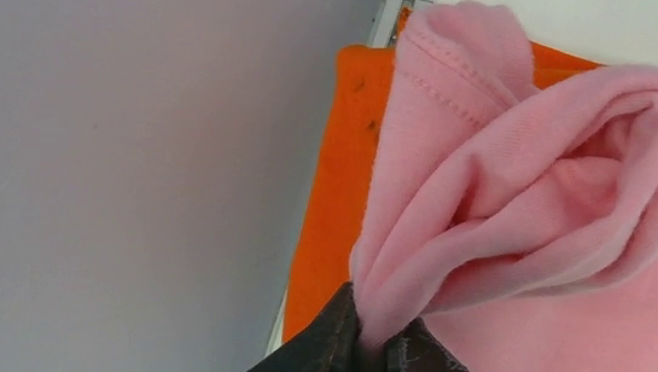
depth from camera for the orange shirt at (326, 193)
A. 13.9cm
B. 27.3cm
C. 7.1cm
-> B
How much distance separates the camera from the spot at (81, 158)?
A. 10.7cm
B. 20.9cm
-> B
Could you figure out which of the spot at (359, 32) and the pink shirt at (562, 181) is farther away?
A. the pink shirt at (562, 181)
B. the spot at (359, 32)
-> B
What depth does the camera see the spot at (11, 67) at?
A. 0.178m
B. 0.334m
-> A
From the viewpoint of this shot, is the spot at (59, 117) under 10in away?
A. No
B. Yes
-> B
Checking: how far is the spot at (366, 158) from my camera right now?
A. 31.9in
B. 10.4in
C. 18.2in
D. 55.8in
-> B
